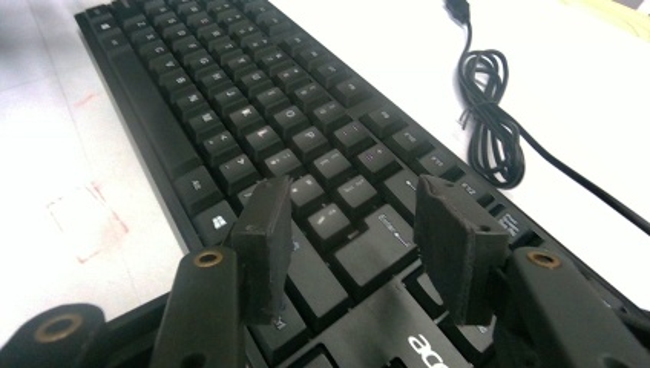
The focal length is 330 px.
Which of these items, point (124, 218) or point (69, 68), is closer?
point (124, 218)

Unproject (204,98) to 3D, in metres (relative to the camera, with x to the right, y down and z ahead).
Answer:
(-0.070, -0.049, 0.193)

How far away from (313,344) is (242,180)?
0.08 meters

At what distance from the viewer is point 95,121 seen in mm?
202

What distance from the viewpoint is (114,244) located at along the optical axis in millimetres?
156

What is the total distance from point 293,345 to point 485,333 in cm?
6.7

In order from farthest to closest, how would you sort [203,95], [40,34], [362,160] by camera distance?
[40,34] > [203,95] > [362,160]

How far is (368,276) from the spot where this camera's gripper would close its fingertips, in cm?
3.3

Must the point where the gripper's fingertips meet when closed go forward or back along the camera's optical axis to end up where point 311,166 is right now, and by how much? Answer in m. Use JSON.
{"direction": "forward", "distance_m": 0.046}

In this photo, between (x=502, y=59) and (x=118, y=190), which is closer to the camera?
(x=118, y=190)

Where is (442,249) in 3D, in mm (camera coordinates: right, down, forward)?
(29, 16, 83)

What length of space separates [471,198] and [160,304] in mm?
75

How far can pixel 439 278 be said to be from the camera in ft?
0.28

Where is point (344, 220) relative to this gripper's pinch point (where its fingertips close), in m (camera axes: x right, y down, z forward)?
(-0.001, 0.009, 0.028)

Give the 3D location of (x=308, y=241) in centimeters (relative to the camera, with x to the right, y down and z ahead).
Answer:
(-0.7, 2.5, 14.2)

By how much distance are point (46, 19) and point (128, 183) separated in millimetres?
200

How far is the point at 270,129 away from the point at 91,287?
107 mm

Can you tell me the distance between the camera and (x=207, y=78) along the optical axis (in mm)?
194

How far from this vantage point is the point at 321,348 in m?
0.12

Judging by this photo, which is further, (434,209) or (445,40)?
(445,40)

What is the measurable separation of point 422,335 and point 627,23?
0.33 metres

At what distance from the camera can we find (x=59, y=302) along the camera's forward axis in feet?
0.46

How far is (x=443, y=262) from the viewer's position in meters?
0.08

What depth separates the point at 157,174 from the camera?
0.16 meters

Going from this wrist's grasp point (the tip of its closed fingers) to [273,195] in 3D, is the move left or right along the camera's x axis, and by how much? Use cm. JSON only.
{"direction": "left", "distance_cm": 2.2}

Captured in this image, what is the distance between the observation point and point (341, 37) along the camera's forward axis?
258 millimetres

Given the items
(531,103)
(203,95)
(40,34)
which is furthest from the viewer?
(40,34)
